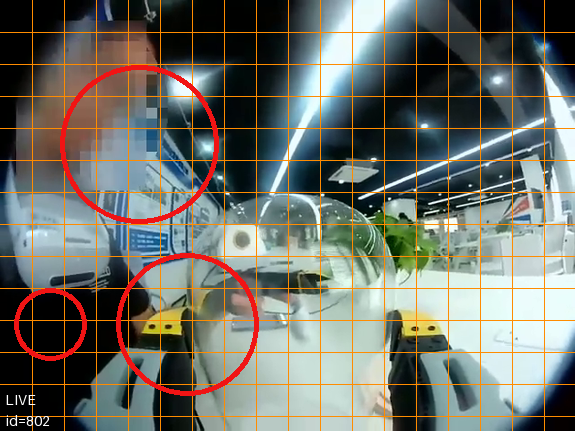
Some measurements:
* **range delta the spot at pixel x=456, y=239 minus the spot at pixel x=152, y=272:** 1.49 m.
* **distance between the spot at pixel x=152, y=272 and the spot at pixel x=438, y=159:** 5.32 m.
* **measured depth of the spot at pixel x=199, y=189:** 4.02 m.
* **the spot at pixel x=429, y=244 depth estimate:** 0.47 m.
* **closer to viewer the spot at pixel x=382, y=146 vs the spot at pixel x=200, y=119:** The spot at pixel x=200, y=119.
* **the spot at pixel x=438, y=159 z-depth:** 3.06 m.
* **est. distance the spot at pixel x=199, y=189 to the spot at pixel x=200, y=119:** 2.02 m.
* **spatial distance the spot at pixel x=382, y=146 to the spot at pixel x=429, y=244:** 3.25 m.
